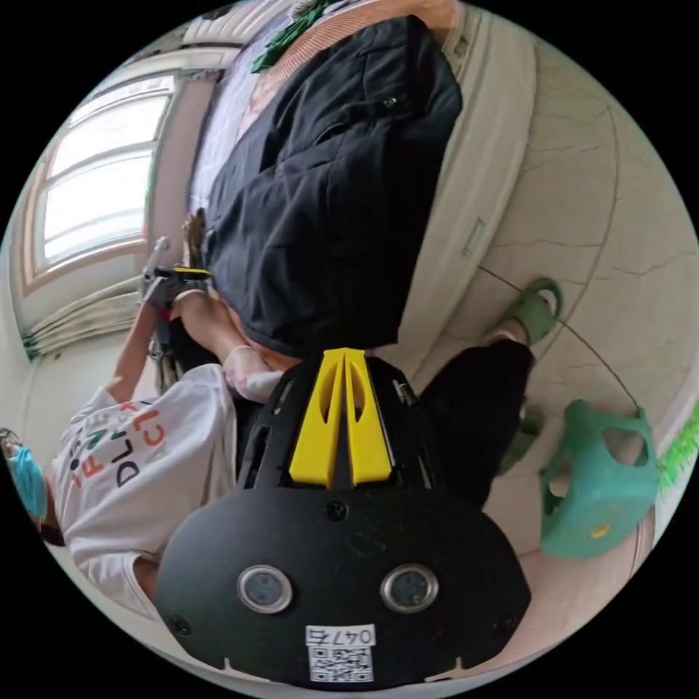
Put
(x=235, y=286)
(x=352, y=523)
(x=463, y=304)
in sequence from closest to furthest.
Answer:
(x=352, y=523), (x=235, y=286), (x=463, y=304)

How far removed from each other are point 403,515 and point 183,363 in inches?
39.21

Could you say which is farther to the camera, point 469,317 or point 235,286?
point 469,317

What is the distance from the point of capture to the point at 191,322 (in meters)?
0.668

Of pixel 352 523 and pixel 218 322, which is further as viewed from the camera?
pixel 218 322

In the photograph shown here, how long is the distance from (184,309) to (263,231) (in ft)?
2.085

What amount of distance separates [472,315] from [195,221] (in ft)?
5.831

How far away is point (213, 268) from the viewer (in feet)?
2.470

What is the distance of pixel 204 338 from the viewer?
679 mm

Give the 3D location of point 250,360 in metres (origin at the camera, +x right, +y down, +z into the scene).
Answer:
(-0.291, 0.009, 0.540)

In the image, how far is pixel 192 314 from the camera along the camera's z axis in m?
0.670

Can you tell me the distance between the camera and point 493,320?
28.89 inches

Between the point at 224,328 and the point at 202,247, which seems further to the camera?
the point at 202,247

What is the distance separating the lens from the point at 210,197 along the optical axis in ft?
2.639

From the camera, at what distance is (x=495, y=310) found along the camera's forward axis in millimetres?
717

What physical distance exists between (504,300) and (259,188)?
0.905m

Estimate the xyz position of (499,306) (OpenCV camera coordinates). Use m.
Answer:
(0.616, -0.215, 0.702)

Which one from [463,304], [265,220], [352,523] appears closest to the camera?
[352,523]

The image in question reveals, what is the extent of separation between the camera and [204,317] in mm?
689

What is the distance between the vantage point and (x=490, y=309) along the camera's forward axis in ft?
2.387

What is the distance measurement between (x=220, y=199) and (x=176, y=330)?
0.621 meters

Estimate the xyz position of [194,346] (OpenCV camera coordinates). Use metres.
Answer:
(-0.668, -0.046, 0.708)

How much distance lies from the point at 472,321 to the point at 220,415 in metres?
0.990
